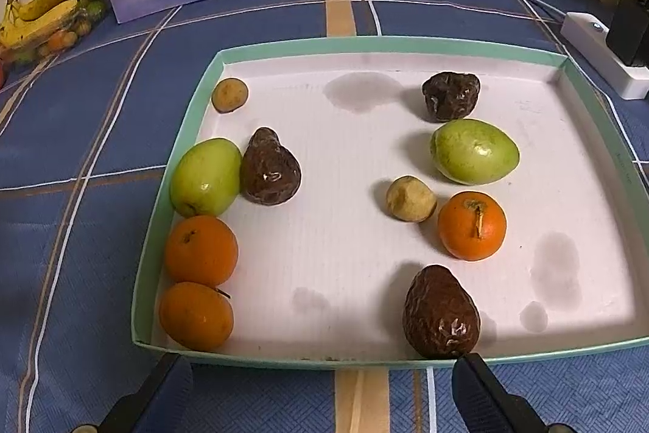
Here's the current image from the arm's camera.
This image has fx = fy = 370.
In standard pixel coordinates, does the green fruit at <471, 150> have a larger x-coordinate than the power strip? no
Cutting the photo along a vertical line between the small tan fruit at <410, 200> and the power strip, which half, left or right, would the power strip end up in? right
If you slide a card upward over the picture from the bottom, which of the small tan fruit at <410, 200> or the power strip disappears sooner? the small tan fruit
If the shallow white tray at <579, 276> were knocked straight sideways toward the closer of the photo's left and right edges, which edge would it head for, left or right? right
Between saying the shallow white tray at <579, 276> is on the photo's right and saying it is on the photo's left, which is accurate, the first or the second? the first
